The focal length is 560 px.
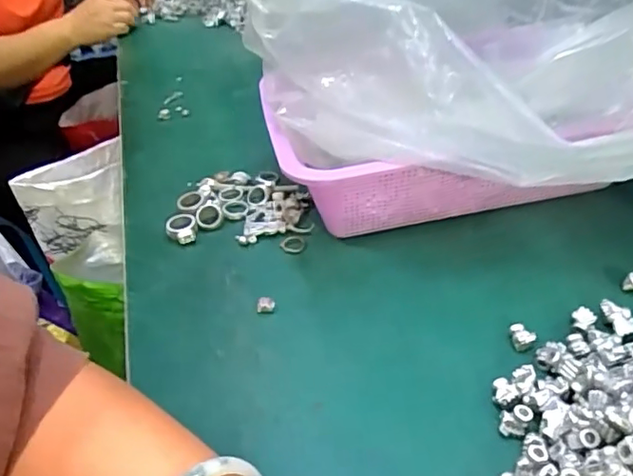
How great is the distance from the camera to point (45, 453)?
0.235 metres

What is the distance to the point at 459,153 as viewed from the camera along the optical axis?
35.9 cm

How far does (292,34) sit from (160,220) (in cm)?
19.8

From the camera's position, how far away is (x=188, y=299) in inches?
16.65

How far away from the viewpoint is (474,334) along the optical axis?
370mm

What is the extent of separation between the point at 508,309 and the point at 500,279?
1.18 inches

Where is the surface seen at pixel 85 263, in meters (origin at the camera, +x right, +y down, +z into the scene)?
(-0.268, 0.029, 0.655)

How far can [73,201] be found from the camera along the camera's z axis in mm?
711

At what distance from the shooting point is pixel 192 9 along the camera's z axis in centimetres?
99.6

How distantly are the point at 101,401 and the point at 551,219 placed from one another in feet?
1.185

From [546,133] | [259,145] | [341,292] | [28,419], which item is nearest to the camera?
[28,419]

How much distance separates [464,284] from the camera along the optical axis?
406 millimetres

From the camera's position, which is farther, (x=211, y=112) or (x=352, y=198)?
(x=211, y=112)

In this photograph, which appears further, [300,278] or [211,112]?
[211,112]

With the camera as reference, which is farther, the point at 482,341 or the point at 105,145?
the point at 105,145

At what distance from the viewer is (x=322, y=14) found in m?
0.380

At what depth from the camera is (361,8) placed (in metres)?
0.368

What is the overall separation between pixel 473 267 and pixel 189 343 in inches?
8.31

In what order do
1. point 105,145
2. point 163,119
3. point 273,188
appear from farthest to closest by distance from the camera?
1. point 105,145
2. point 163,119
3. point 273,188

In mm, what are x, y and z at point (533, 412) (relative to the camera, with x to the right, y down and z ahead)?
(117, 94, 305)

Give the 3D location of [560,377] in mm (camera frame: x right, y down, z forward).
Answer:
(140, 80, 324)

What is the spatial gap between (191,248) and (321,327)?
0.144 metres

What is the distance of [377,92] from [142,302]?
22.9 cm
